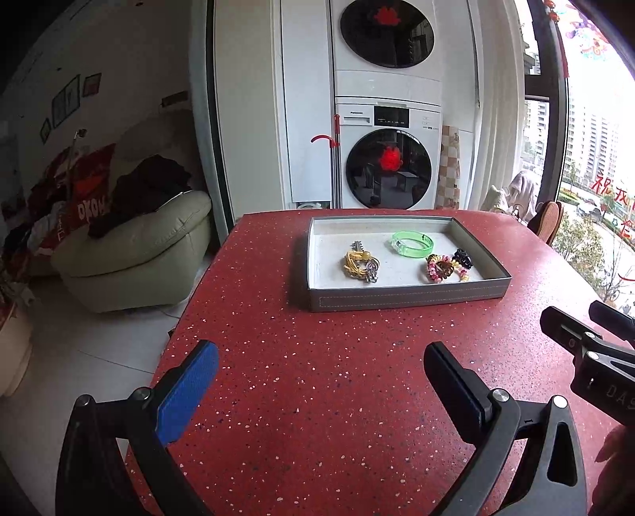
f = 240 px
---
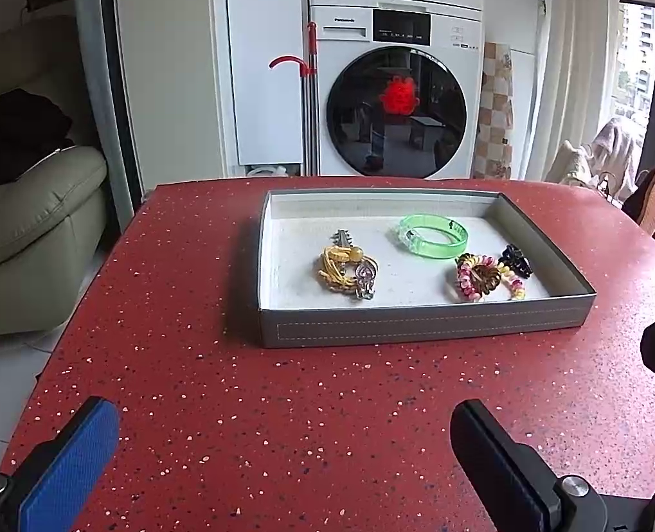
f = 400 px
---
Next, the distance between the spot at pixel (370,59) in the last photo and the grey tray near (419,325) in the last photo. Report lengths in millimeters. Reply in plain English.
I'd say 1143 mm.

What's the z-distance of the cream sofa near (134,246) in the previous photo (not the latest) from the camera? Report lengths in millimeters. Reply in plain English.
Its depth is about 771 mm.

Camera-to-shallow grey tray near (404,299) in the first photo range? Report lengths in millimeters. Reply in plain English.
Its depth is about 285 mm.

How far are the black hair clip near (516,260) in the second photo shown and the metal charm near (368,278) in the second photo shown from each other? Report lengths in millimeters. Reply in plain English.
About 159 mm apart.

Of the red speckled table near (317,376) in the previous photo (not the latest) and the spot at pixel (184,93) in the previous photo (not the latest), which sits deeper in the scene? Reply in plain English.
Looks like the spot at pixel (184,93) in the previous photo (not the latest).

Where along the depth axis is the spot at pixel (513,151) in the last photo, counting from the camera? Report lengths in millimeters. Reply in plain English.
I'd say 1432 mm.

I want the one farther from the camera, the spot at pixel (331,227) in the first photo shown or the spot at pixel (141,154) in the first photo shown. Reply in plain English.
the spot at pixel (141,154) in the first photo shown

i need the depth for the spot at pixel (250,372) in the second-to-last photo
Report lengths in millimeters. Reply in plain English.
229 mm or so.

